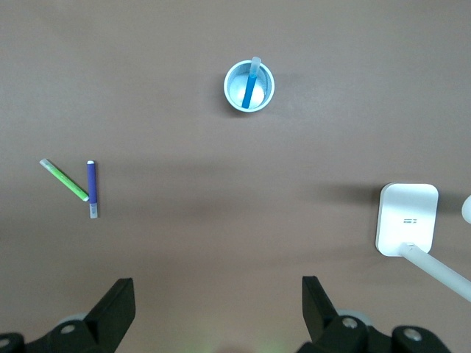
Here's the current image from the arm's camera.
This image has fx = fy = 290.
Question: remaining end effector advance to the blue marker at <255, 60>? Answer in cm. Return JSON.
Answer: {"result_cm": 36.1}

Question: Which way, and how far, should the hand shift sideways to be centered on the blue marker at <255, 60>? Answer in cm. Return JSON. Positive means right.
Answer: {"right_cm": 4.7}

